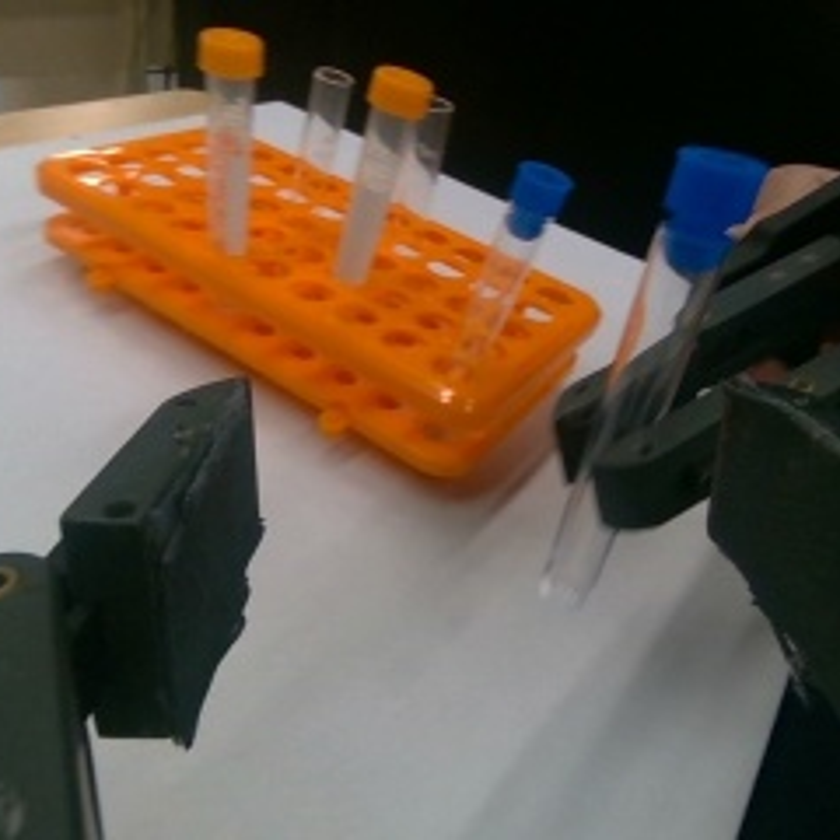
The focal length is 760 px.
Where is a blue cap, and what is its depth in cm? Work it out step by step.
Position in the image: (715, 180)
Edges: (677, 271), (727, 152)
Apparent span = √((727 − 677)² + (271 − 152)²) = 129 px
Real span ≈ 2.3 cm
Depth = focal length × real span ÷ apparent span = 760 × 2.3 ÷ 129 = 13.6 cm
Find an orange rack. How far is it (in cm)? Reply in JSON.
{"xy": [351, 341], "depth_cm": 28.1}
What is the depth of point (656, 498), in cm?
16.4
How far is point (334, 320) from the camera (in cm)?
28.7
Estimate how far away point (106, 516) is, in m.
0.072
